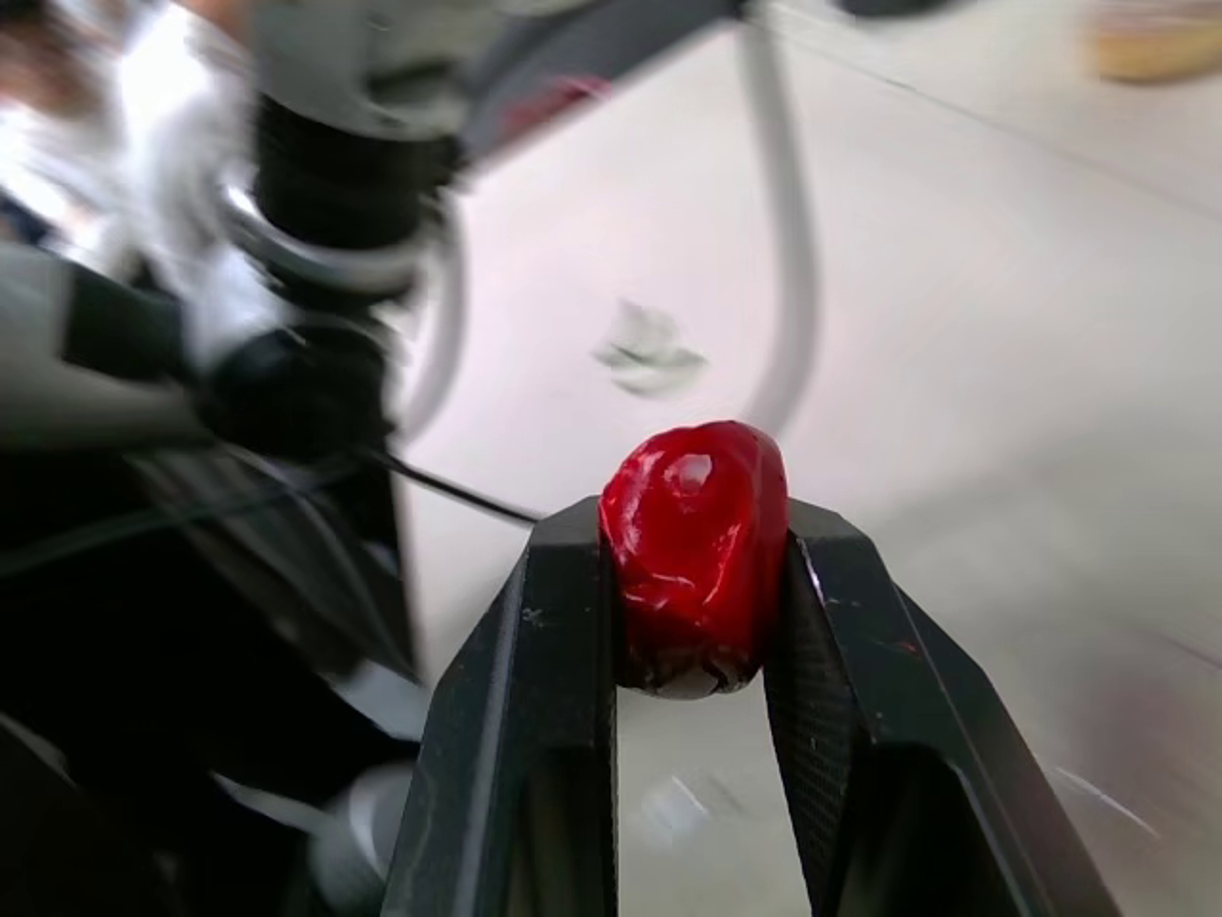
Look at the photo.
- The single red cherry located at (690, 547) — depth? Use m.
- 0.073 meters
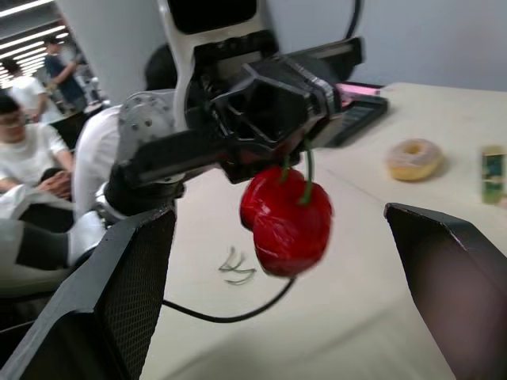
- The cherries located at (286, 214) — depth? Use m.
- 0.094 meters
